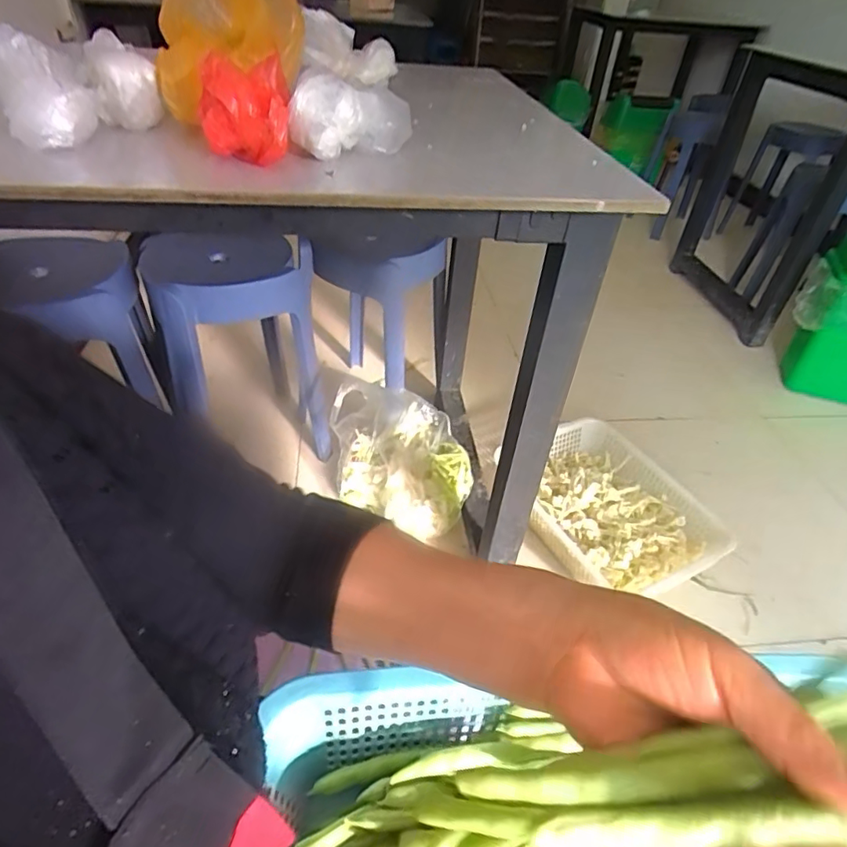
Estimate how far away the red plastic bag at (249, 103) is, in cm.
43.1
